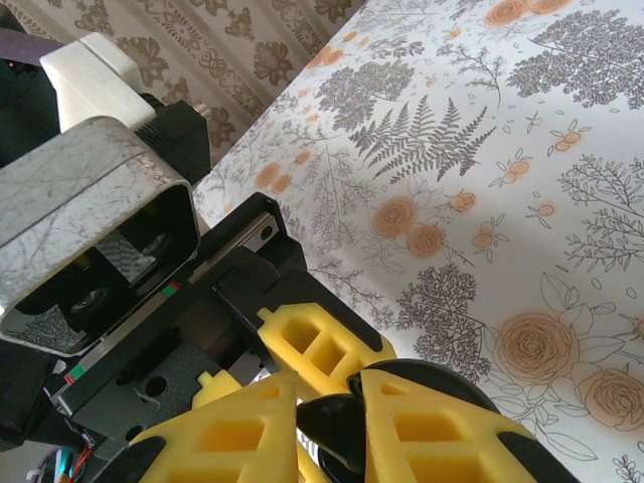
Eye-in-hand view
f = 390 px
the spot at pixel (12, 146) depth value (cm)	13
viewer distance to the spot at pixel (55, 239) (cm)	7
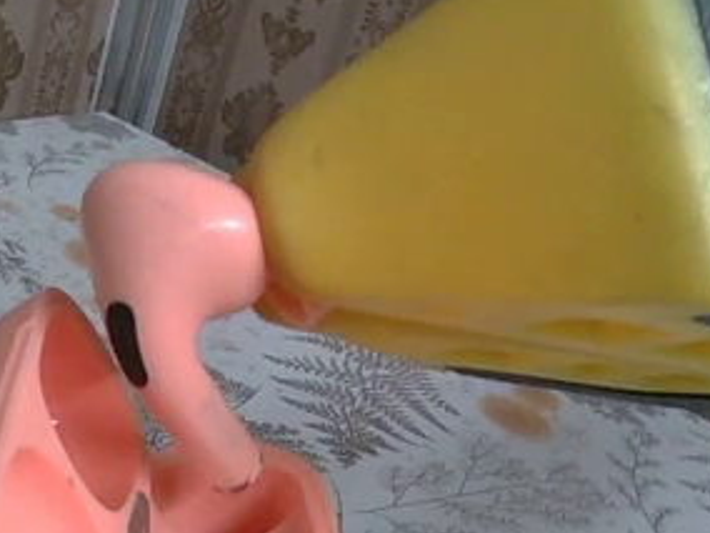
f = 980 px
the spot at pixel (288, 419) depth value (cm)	44
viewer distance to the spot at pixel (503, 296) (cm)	8
